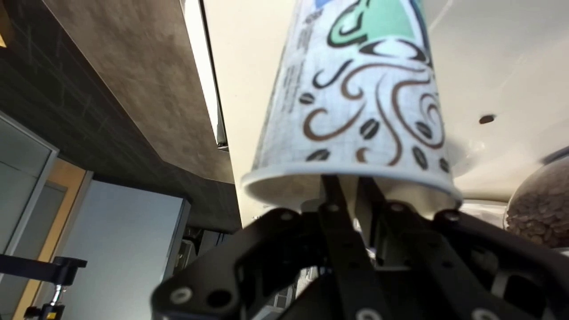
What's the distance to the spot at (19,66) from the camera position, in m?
2.33 m.
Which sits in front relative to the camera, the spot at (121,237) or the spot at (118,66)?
The closer one is the spot at (118,66).
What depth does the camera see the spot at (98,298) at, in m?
I'd say 4.50 m.
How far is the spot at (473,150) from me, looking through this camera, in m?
It's roughly 0.31 m from the lens.
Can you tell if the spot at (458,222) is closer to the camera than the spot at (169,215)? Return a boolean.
true
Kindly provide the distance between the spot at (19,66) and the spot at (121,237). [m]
Straight line: 3.18 m.
